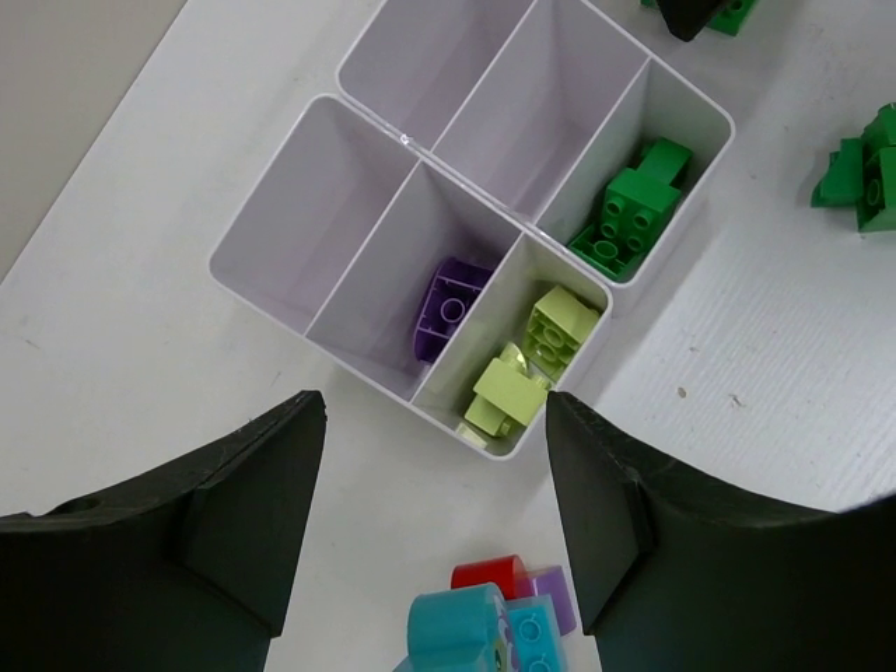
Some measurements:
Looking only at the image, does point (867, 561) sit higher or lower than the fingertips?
lower

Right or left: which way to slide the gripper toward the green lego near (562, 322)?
right

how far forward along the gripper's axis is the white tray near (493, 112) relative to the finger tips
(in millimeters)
162 millimeters

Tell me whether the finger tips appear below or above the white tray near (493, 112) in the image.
below

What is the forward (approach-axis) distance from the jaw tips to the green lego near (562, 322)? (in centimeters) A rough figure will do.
10 centimeters

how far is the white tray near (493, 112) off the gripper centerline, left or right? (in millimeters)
26 millimeters to the right

